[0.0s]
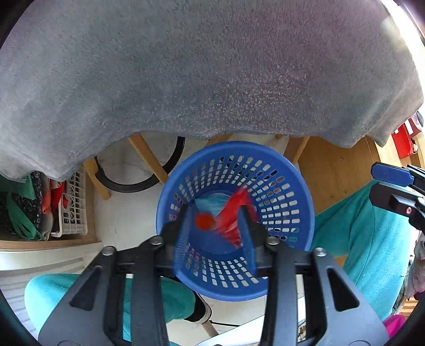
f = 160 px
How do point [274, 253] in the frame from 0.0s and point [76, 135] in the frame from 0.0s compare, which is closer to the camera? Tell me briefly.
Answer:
Point [274, 253] in the frame from 0.0s is in front.
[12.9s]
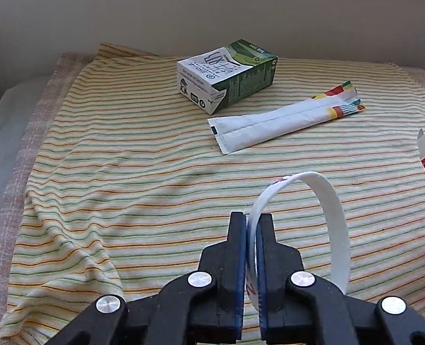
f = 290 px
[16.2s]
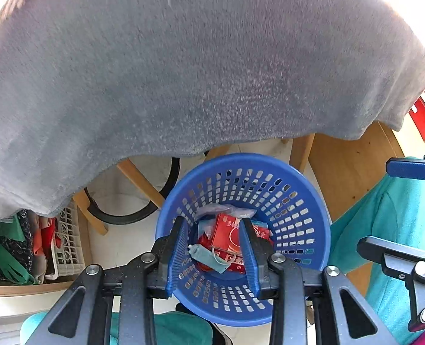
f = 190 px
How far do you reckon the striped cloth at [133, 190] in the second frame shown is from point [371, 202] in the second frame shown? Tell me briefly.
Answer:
That's roughly 20.5 cm.
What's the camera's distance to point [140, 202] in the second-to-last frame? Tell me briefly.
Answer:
Somewhere near 22.7 cm.
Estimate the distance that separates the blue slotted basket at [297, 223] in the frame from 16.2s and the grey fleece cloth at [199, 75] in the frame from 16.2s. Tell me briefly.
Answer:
It's about 29.3 cm.
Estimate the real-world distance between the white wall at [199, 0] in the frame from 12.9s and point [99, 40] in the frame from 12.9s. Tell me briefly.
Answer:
I'd say 16.2 cm.
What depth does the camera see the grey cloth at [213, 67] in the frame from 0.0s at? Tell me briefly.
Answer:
It's about 7.8 cm away.
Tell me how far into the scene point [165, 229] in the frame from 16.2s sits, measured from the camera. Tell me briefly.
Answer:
23.3 cm or so.
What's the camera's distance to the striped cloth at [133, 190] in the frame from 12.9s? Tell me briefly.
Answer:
Roughly 23.9 cm from the viewpoint.
